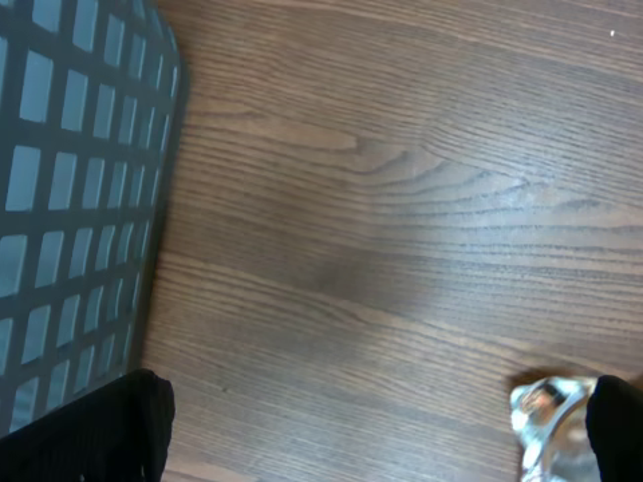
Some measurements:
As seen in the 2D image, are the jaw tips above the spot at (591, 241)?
No.

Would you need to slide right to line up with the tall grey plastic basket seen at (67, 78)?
No.

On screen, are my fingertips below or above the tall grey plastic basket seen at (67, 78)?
Below.

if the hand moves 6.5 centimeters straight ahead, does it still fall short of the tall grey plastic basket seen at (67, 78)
Yes.

